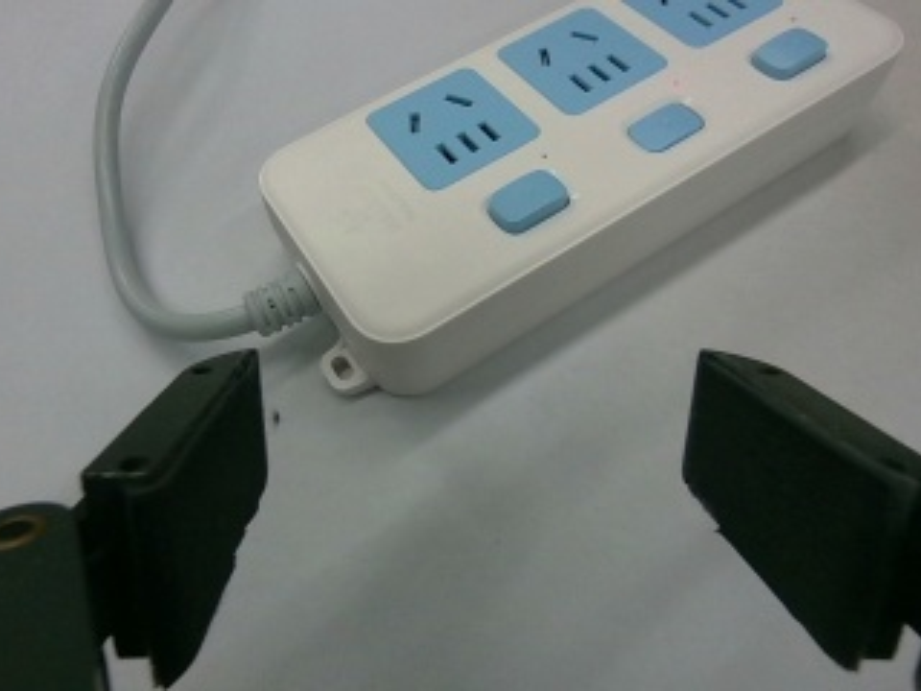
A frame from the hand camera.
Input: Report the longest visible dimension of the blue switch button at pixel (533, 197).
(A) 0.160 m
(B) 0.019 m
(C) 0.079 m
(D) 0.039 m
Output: (B)
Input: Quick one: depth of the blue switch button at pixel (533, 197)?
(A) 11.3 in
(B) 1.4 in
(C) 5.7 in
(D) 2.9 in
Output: (C)
